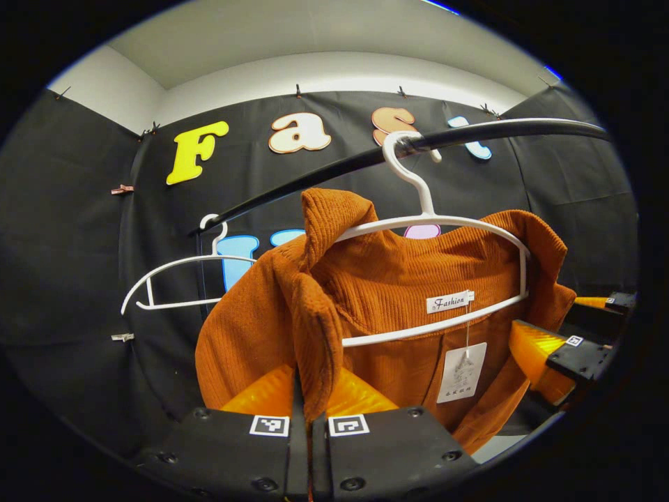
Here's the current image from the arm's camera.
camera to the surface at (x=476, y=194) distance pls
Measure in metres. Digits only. 0.735
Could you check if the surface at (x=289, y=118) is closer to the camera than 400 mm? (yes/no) No
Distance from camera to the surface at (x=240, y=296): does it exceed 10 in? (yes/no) No
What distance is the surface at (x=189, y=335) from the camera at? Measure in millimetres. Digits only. 662
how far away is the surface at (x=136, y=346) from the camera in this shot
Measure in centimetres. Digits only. 58.1
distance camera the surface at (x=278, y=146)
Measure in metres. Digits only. 0.759
